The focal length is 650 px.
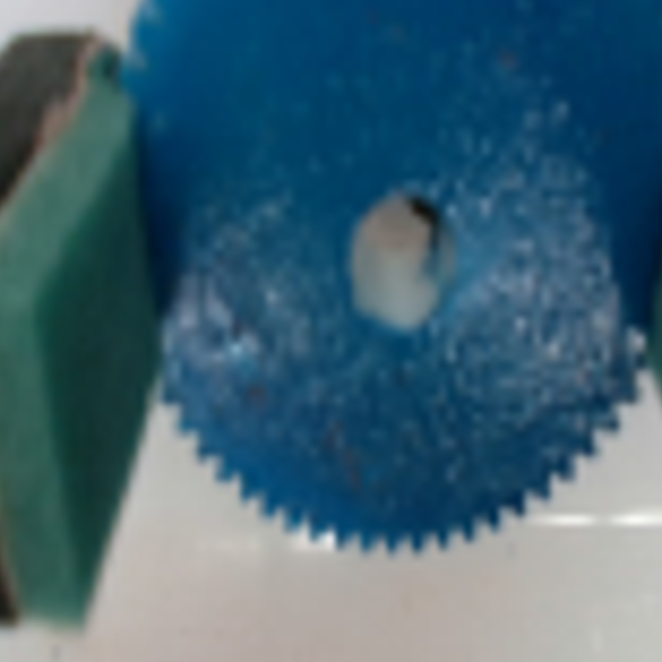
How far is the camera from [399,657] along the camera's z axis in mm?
413

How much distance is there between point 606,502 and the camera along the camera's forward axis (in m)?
0.38

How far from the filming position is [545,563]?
38.7 centimetres

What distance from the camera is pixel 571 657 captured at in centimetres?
40.5

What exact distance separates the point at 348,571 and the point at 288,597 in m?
0.04

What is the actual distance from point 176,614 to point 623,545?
0.987ft

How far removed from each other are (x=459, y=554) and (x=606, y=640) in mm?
135

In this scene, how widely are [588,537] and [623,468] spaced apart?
0.169 feet

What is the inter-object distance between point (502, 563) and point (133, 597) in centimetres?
24.6

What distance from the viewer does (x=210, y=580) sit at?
39.7 cm

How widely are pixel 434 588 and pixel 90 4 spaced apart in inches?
16.13

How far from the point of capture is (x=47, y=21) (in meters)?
0.33

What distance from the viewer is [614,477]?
14.60 inches

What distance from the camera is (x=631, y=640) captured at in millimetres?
396

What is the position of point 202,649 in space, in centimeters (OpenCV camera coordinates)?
(-9.0, 22.2, 41.5)

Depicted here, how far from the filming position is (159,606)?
0.41 metres

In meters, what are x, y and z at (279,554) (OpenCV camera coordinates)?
(-0.032, 0.140, 0.390)

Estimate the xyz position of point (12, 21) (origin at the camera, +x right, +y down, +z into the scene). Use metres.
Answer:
(-0.181, -0.175, 0.322)
